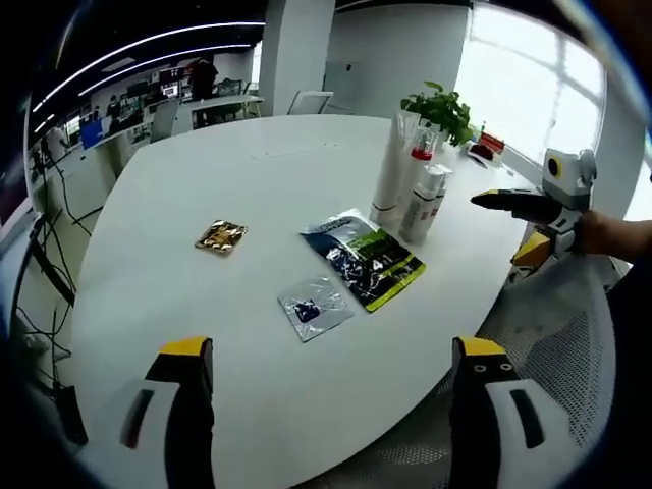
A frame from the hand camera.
What is the true 3D distance from the potted plant near (440,110) to pixel (474,164)? [cm] Roughly is fine. Reply in plain English.

The Euclidean distance from the potted plant near (440,110) to pixel (474,164) measures 33 cm.

Pick the farther one: the large white counter near (256,194) or the potted plant near (440,110). Reply in plain English.

Of the large white counter near (256,194) and the potted plant near (440,110), the camera is farther from the potted plant.

Which of these two is further from the camera: pixel (379,338), pixel (474,164)? Reply in plain English.

Between pixel (379,338) and pixel (474,164), the one lying at greater depth is pixel (474,164).

How far back from the lens is pixel (180,281)? [cm] Roughly is fine. Reply in plain English.

Pixel (180,281) has a depth from the camera of 22 cm.

How far from the camera would you say pixel (284,299) is? [cm] Roughly is fine. Reply in plain English.

The depth of pixel (284,299) is 23 cm.

Please report the distance between the lens and pixel (286,405). [cm] Roughly is fine. Reply in plain English.

Pixel (286,405) lies at roughly 15 cm from the camera.

checking depth order, pixel (302,240) or pixel (422,354) nearer the camera? Reply in plain English.

Between pixel (302,240) and pixel (422,354), the one closer to the camera is pixel (422,354).

I'd like to know the distance between the large white counter near (256,194) and pixel (379,338). [cm] Roughly is fine. Reply in plain English.

Going straight from the large white counter near (256,194) to pixel (379,338) covers 32 cm.

